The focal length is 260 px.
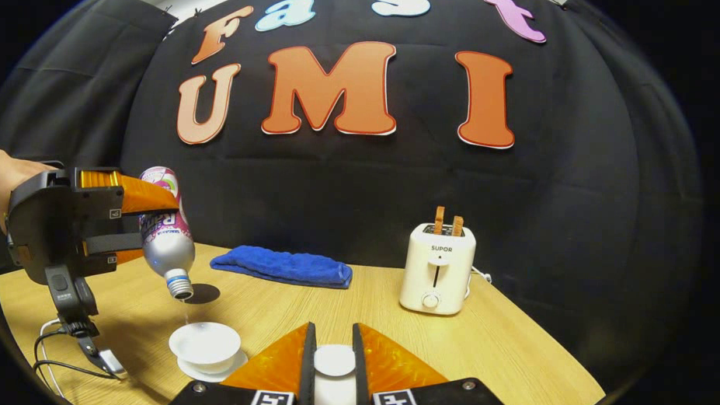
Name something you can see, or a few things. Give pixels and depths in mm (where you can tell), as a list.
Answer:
- cream toaster (437,269): 381 mm
- folded blue towel (282,267): 551 mm
- coaster (206,293): 402 mm
- black cable (64,366)
- white teacup lid (335,361): 103 mm
- water bottle (168,246)

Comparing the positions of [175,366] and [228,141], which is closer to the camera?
[175,366]

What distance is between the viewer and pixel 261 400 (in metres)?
0.055

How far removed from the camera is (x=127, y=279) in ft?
1.179

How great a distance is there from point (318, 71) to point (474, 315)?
0.742 metres

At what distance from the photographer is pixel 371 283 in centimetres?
55.7

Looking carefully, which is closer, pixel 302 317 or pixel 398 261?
pixel 302 317

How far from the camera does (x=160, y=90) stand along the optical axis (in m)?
0.684

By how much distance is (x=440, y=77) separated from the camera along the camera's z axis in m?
0.520

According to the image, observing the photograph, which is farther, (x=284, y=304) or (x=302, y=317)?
(x=284, y=304)

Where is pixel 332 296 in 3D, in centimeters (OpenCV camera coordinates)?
(-5.2, 21.9, 47.5)

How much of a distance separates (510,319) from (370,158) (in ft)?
1.662

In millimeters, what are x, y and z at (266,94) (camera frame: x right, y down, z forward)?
(-259, -363, 624)

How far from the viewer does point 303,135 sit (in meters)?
0.623

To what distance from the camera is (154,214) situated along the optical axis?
214mm

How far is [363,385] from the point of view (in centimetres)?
7.7

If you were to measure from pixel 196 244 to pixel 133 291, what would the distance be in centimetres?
43.0

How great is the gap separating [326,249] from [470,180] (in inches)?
16.80
